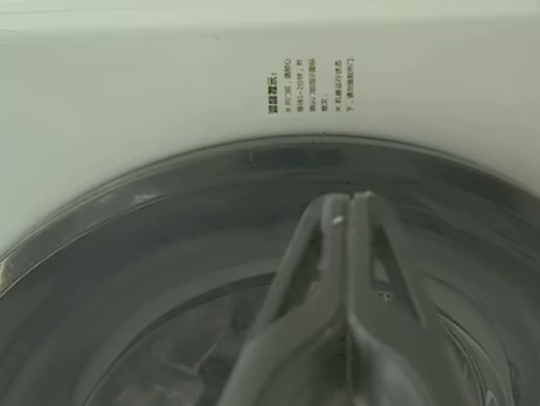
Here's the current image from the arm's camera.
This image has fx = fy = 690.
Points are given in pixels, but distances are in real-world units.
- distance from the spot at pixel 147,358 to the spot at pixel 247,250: 112 mm
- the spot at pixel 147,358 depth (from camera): 478 mm
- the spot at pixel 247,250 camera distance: 427 mm
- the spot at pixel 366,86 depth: 385 mm
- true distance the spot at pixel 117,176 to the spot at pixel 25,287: 82 mm
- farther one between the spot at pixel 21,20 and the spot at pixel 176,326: the spot at pixel 176,326
